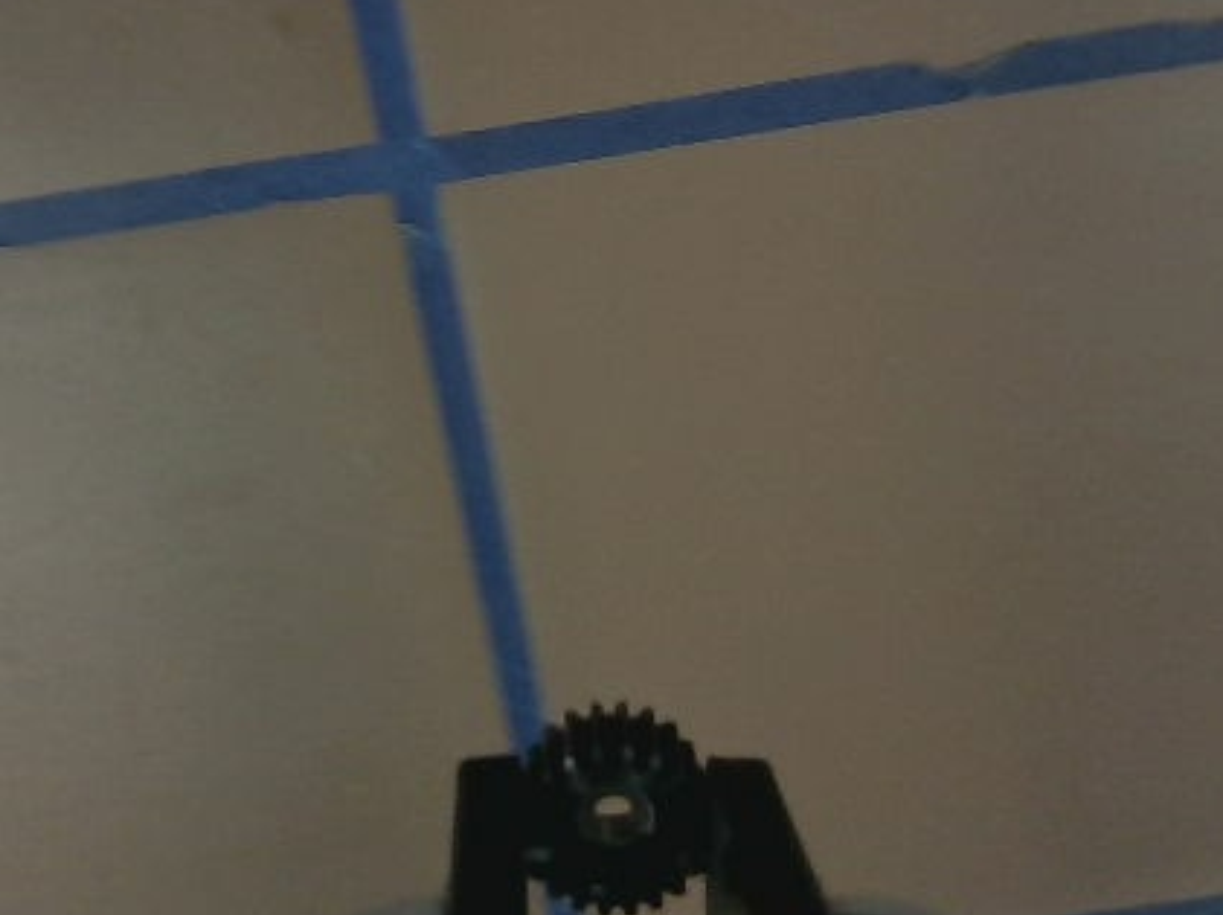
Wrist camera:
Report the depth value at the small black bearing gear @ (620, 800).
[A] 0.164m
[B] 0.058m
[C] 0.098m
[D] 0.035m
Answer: [A] 0.164m
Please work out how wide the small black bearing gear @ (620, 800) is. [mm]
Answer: 19mm
